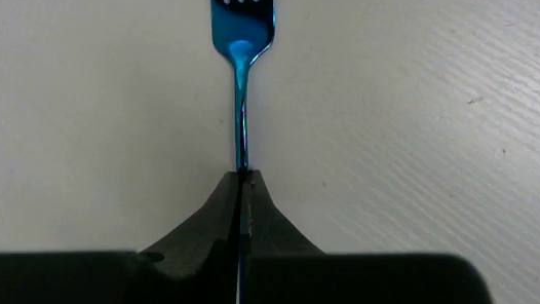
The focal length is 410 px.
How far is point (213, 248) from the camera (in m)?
0.081
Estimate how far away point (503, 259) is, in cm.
13.3
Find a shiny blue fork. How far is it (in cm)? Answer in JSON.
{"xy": [241, 15], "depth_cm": 14.4}
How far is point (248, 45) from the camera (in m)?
0.144
